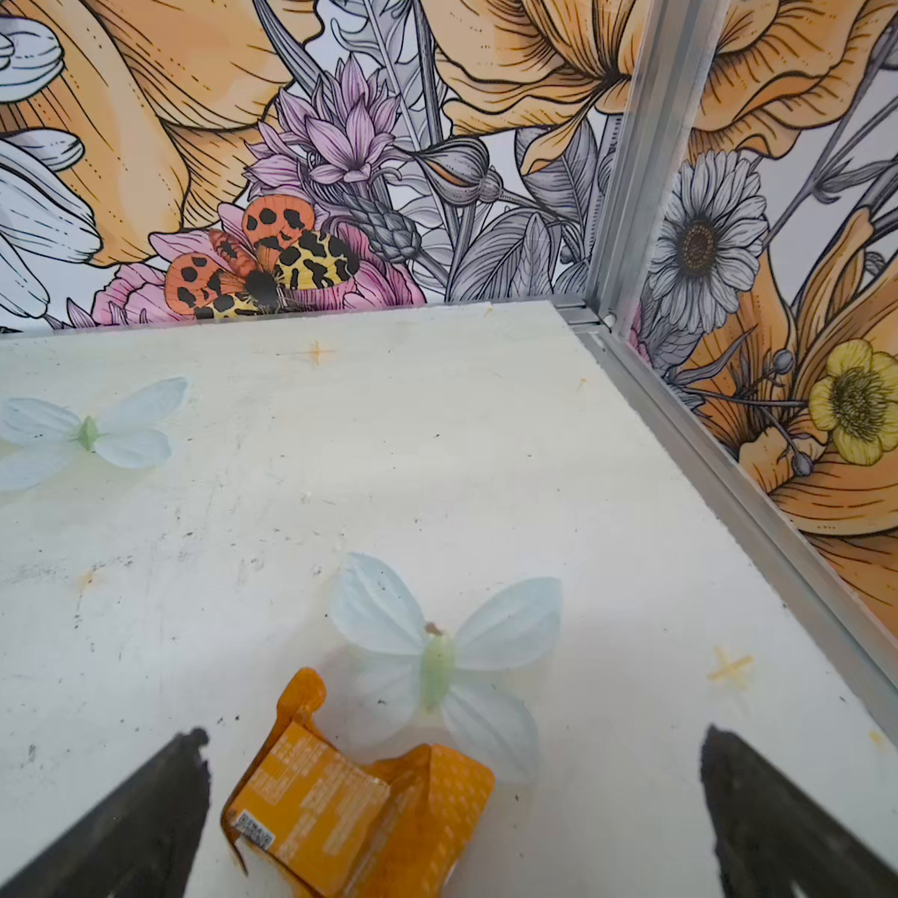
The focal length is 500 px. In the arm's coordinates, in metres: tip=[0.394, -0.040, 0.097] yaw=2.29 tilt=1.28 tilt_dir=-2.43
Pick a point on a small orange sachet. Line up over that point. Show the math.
Small orange sachet: pixel (359, 831)
Going straight down, the gripper lands at: (437, 861)
Error right in the picture ≈ -0.024 m
Error up in the picture ≈ 0.008 m
Picture right, in the arm's axes = (cos(yaw), sin(yaw)) = (cos(2.29), sin(2.29)) = (-0.659, 0.752)
Picture up, in the arm's axes = (-sin(yaw), cos(yaw)) = (-0.752, -0.659)
Move = error right × picture right + error up × picture up = -0.024 × (-0.659, 0.752) + 0.008 × (-0.752, -0.659) = (0.010, -0.023) m
New position = tip + move = (0.394, -0.040) + (0.010, -0.023) = (0.404, -0.063) m
Length of the move = √(0.010² + (-0.023)²) = 0.025 m
Lined up to begin with (within 0.02 m)? 0.025 ≥ 0.02, so no
